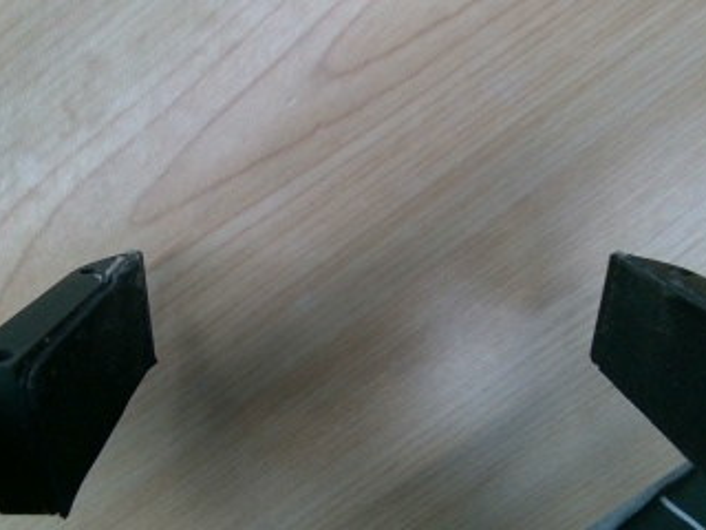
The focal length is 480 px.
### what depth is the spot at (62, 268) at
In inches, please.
3.9 inches

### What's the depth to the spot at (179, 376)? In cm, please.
10.8 centimetres

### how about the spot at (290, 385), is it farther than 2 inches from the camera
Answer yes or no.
Yes

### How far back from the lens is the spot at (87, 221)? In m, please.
0.098 metres

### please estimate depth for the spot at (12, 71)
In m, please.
0.091 metres

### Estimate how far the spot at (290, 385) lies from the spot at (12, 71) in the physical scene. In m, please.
0.088 metres

